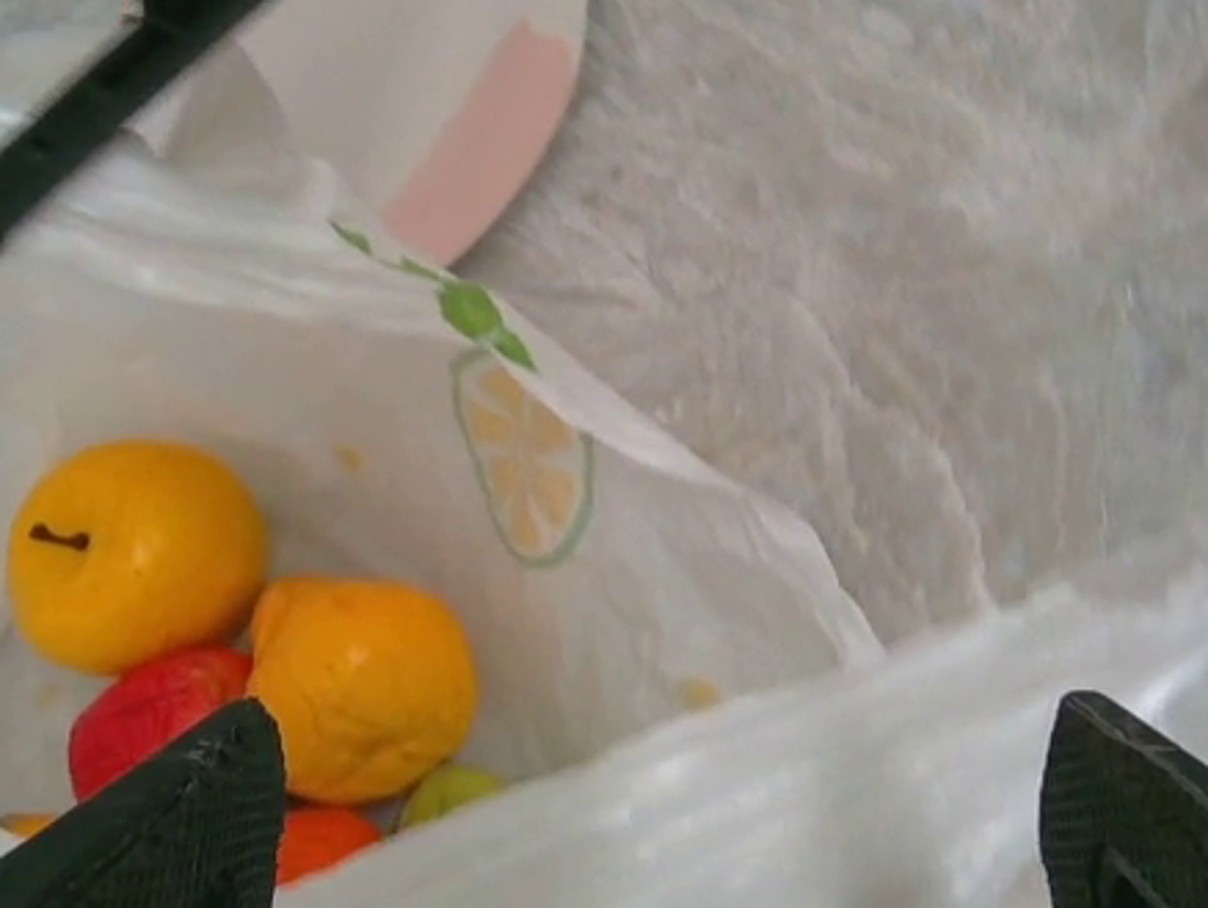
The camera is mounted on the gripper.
To drag the big orange located at (365, 683) toward the middle of the image, which side of it do you hold, right or left?
Answer:
right
If columns are counted from the image's left edge, is the red apple's column number minus the big orange located at (365, 683)'s negative or positive?
Answer:
negative
Pulling the red apple to centre it in the picture: is the trailing edge its right or left side?
Answer:
left
